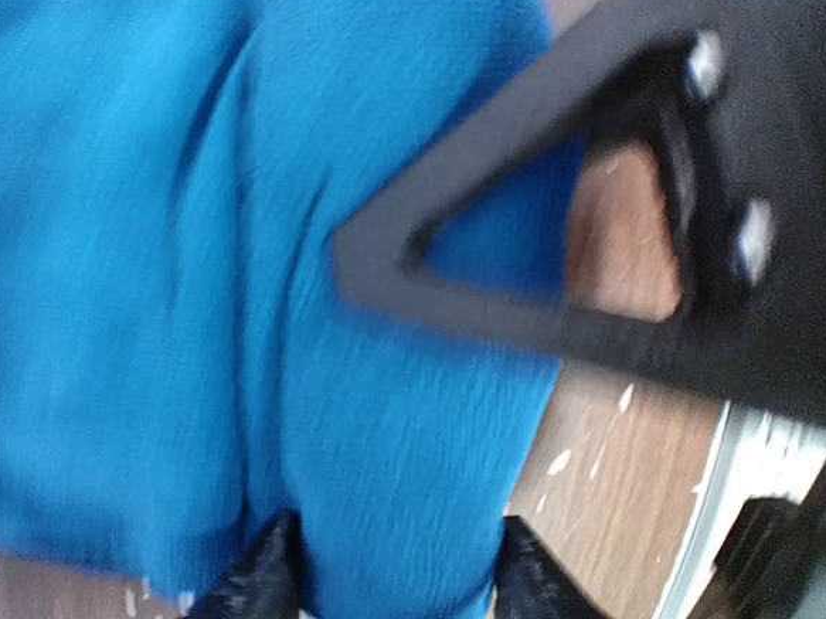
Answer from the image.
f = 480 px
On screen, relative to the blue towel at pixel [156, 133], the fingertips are lower.
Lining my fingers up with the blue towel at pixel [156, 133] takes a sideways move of 2.1 inches left.
